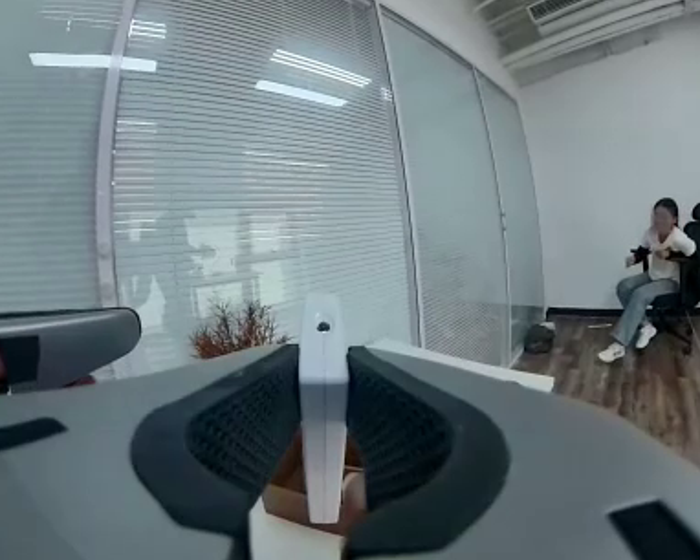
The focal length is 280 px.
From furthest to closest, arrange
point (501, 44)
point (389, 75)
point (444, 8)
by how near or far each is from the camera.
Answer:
point (501, 44)
point (444, 8)
point (389, 75)

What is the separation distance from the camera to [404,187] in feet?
3.781

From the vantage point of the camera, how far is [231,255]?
2.418 ft

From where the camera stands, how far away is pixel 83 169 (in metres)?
0.460

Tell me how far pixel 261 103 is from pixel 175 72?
28.4 cm

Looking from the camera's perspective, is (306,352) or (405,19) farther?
(405,19)

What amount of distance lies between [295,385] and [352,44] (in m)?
1.351

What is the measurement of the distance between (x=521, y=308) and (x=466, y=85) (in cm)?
179.7

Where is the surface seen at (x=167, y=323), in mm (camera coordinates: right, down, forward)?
(-467, 130, 647)

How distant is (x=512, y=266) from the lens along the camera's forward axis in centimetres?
198.2

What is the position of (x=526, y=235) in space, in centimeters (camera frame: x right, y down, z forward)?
(155.9, -33.3, 221.4)

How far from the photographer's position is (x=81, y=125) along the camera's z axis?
0.431 metres

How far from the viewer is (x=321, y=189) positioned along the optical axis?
902 mm

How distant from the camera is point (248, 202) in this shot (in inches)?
29.51

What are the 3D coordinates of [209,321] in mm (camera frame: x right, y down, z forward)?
(-379, 125, 717)

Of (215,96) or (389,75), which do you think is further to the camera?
(389,75)

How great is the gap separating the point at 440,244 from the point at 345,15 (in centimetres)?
120.5

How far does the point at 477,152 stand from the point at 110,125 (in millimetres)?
1913

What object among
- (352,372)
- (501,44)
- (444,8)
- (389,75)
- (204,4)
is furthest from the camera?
(501,44)

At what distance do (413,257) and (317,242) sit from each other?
473 millimetres

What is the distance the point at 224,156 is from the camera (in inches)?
27.04

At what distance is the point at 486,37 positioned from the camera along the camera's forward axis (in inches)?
74.20

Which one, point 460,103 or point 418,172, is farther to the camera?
point 460,103
